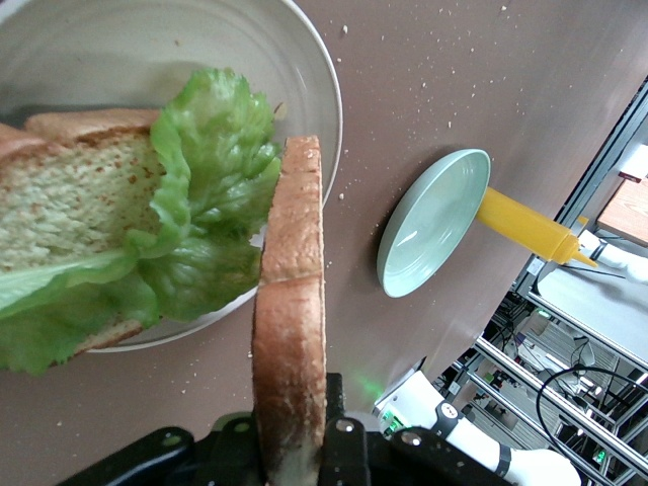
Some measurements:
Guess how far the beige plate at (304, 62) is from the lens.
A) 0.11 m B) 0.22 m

B

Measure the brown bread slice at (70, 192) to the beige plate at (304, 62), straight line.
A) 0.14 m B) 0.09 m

A

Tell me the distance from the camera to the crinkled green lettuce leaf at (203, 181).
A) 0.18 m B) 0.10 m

A

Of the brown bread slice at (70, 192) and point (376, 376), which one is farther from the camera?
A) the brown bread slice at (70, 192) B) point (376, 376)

B

